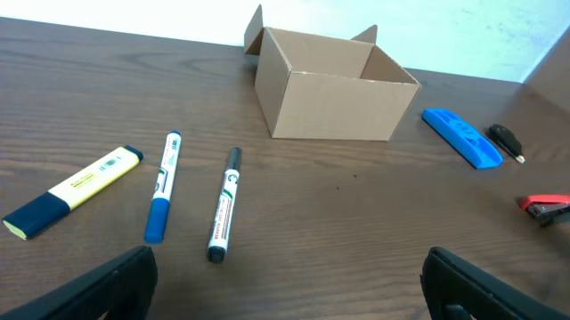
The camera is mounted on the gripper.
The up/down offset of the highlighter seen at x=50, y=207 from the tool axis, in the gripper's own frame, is 6 cm down.
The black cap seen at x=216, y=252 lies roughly 16 cm from the fingertips.
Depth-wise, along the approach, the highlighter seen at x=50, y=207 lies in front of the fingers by 12 cm.
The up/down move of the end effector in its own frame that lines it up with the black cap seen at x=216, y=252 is 10 cm down.
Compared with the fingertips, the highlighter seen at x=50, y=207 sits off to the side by 19 cm left.
